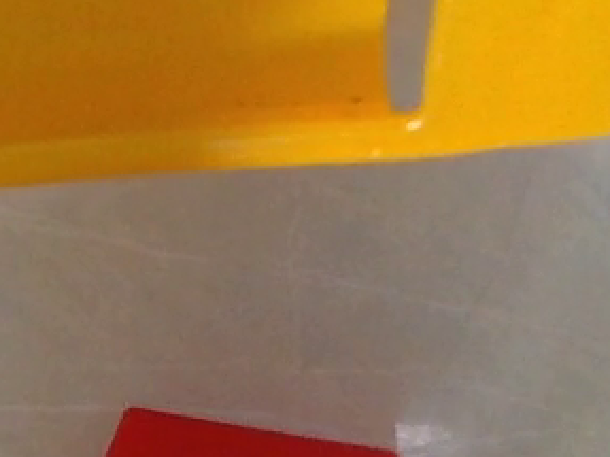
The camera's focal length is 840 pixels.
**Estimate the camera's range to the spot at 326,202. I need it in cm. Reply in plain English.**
From the viewpoint of this photo, the spot at 326,202 is 8 cm away.

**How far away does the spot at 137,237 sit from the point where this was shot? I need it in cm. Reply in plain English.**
The distance from the camera to the spot at 137,237 is 9 cm.

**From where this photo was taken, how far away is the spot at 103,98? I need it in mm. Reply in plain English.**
The spot at 103,98 has a depth from the camera of 81 mm.

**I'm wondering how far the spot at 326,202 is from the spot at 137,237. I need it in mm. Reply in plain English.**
As the crow flies, the spot at 137,237 to the spot at 326,202 is 20 mm.

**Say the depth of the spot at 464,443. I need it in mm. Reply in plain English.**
In camera coordinates, the spot at 464,443 has a depth of 92 mm.

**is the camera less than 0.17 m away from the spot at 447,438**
Yes

